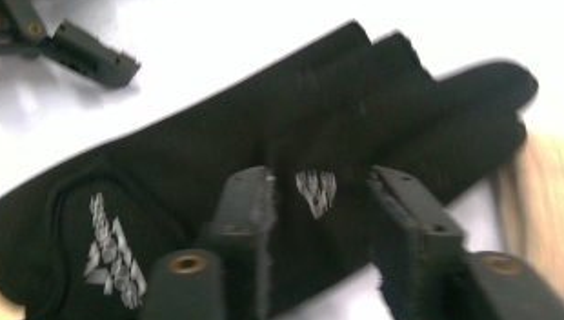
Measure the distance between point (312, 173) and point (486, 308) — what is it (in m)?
0.121

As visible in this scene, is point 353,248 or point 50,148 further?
point 50,148

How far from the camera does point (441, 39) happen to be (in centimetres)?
22.2

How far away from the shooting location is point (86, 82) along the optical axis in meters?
0.218

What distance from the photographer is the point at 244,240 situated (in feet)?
0.237

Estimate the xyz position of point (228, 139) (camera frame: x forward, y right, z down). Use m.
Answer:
(0.192, -0.026, -0.010)

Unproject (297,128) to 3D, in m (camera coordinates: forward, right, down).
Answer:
(0.192, 0.007, -0.015)

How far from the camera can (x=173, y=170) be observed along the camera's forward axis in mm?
185

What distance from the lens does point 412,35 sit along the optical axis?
22.4 cm

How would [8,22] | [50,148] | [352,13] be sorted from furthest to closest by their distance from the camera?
[352,13]
[50,148]
[8,22]

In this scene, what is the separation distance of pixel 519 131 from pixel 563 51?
0.075 m

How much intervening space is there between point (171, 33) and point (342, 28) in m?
0.099

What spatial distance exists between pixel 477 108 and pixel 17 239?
0.712ft

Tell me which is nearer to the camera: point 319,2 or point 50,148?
point 50,148

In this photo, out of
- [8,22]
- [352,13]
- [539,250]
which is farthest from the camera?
[352,13]

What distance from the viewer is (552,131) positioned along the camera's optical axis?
18.9cm

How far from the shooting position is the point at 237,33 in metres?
0.232

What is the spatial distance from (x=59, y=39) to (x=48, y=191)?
0.229 ft

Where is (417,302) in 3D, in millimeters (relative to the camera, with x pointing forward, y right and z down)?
(73, 25, 27)

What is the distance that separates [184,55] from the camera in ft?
0.740

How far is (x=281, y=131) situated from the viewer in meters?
0.191

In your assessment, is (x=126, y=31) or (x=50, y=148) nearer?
(x=50, y=148)
